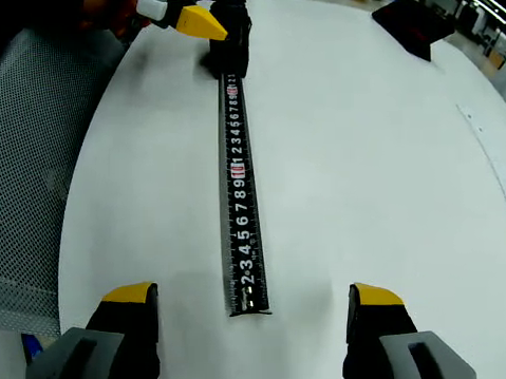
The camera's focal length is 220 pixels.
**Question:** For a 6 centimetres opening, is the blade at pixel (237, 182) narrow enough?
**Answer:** Yes.

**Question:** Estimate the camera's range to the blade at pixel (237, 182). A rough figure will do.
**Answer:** Approx. 17 centimetres.

